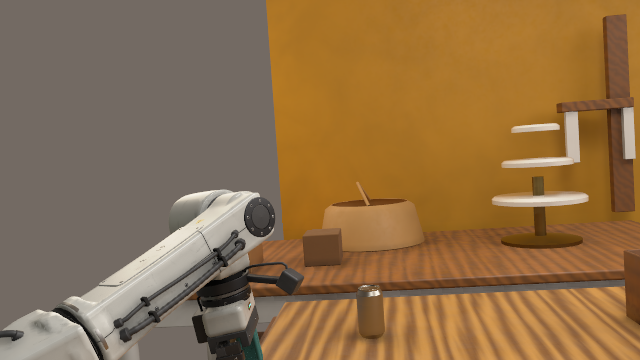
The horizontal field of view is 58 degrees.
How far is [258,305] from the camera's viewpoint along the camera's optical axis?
2.080 metres

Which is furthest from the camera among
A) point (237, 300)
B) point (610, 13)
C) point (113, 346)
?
point (610, 13)

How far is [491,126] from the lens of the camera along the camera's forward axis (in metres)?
3.121

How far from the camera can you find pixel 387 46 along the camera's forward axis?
10.329 ft

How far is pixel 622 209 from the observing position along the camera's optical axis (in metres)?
2.939

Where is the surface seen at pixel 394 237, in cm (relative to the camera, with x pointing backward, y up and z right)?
(-260.9, -26.2, 33.9)

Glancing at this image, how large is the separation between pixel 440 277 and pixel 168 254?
1570 mm

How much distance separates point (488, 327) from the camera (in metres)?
1.522

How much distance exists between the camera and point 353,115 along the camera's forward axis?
318.5cm

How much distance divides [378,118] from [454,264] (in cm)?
119.5

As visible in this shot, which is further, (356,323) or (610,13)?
(610,13)

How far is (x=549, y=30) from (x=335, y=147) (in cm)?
130.4

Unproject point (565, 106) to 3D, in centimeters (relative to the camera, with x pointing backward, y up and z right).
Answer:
(-289.8, 37.1, 124.0)

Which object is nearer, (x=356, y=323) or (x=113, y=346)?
(x=113, y=346)

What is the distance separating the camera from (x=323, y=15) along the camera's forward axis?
3170 mm

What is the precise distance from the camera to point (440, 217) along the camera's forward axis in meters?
3.173

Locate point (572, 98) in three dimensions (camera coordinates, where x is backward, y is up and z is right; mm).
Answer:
(-3075, 437, 1354)

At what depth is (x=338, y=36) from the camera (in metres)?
3.169

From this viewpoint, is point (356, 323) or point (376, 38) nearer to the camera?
point (356, 323)

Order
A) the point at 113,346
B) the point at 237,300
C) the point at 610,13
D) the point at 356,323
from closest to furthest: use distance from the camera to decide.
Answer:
the point at 113,346, the point at 237,300, the point at 356,323, the point at 610,13

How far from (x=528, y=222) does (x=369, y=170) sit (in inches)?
35.85

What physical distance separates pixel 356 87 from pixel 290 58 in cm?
40.3

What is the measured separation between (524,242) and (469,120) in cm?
90.1
